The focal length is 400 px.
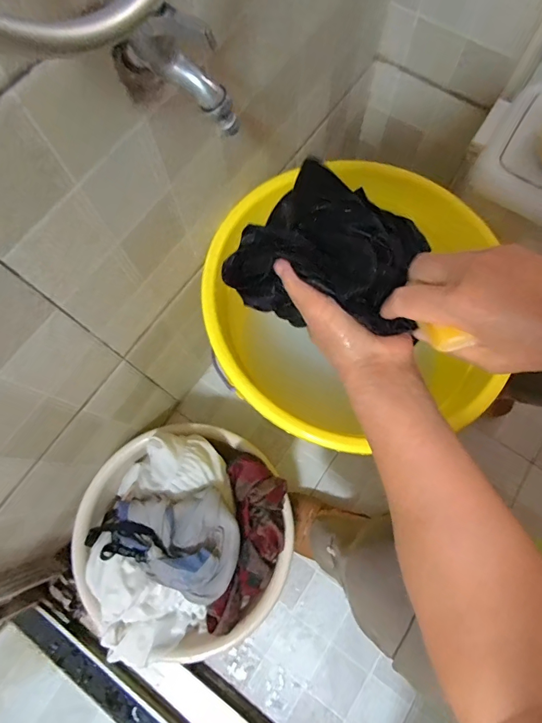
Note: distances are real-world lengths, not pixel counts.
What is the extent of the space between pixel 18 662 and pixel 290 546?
48.0cm

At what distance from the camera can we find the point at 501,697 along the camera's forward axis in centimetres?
19.7

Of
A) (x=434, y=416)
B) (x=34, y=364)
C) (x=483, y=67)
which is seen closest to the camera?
(x=434, y=416)

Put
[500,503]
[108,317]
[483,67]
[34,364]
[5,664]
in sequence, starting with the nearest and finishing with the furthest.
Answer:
[500,503], [34,364], [108,317], [483,67], [5,664]

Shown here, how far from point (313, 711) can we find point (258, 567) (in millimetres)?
271

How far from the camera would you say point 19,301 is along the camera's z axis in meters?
0.309

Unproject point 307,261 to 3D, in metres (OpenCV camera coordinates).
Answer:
(0.029, -0.080, 0.318)

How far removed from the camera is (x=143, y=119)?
1.003 ft

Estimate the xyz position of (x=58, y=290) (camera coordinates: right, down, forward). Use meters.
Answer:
(-0.178, -0.059, 0.335)

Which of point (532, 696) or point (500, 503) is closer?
point (532, 696)

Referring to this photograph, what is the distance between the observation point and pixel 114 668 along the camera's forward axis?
0.600 meters

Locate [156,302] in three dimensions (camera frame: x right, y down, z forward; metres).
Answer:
(-0.133, -0.068, 0.464)

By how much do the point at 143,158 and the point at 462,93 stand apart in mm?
525

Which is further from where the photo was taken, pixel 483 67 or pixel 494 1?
pixel 483 67

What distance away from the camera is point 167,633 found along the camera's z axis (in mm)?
561

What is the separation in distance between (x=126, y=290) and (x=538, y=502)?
77.0 centimetres

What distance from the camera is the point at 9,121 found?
22.8 cm

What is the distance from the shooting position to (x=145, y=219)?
0.377m

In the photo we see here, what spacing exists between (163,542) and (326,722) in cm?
41.1

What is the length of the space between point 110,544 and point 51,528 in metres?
0.131

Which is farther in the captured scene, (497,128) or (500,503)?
(497,128)

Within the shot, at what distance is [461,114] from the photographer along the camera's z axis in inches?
24.45

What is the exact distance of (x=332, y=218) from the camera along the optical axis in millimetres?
333
